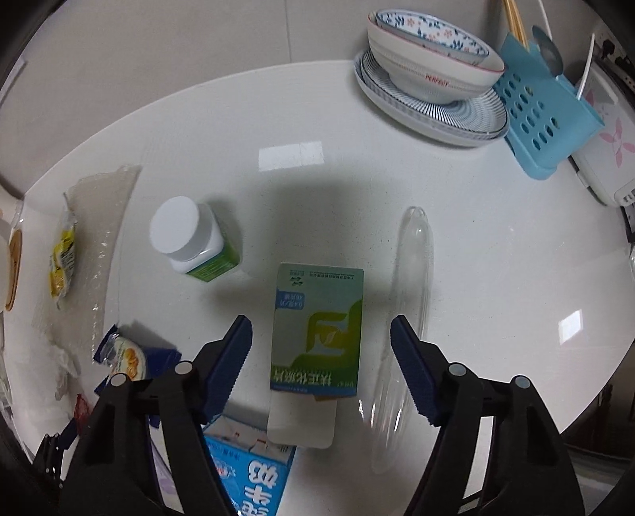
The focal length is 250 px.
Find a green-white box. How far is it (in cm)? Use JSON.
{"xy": [318, 300], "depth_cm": 12.8}
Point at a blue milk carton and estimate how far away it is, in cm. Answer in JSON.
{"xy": [234, 443], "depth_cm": 11.6}
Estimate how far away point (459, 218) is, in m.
0.192
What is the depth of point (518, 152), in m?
0.208
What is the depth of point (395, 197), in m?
0.196
